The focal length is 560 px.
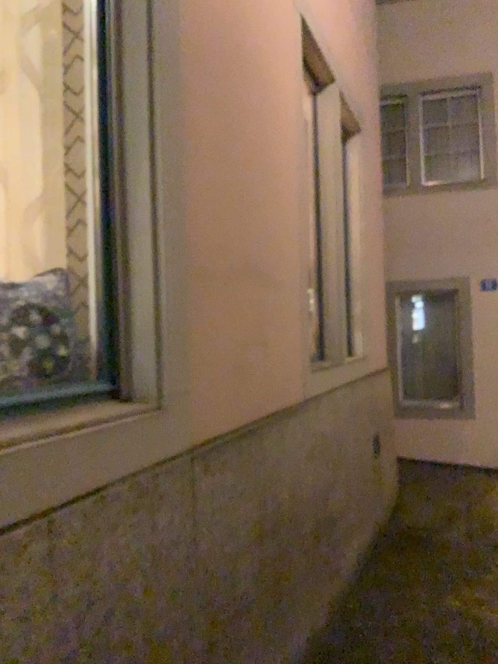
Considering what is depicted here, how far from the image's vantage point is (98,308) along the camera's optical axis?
1.60 metres

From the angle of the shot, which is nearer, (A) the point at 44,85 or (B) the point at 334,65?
(A) the point at 44,85

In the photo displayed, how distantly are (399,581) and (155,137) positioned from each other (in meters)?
3.35

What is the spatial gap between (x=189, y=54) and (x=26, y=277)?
0.90m

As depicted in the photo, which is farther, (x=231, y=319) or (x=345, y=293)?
(x=345, y=293)

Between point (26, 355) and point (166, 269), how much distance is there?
1.50ft

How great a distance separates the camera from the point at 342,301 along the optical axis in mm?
4145

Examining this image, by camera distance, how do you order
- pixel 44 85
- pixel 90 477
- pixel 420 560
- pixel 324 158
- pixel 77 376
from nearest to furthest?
pixel 90 477, pixel 77 376, pixel 44 85, pixel 324 158, pixel 420 560

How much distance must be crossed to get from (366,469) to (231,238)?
315 cm

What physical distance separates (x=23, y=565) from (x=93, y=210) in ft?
3.22

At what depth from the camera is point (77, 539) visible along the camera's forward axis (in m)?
1.19

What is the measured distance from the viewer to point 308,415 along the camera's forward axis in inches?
118

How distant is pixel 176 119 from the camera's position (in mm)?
1702

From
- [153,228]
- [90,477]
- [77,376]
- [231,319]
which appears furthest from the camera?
[231,319]

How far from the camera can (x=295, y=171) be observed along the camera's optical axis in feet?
10.1

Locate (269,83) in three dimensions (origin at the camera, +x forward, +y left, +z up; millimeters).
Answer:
(2652, -104, 1146)

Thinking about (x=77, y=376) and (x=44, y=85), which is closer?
(x=77, y=376)

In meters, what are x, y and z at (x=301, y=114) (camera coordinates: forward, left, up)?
(3.23, -0.31, 1.22)

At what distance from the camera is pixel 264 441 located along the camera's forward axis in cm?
233

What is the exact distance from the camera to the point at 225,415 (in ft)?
6.62

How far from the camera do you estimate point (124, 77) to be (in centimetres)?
163

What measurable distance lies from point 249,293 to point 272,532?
100 cm

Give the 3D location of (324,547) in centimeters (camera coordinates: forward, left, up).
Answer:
(310, -42, -123)
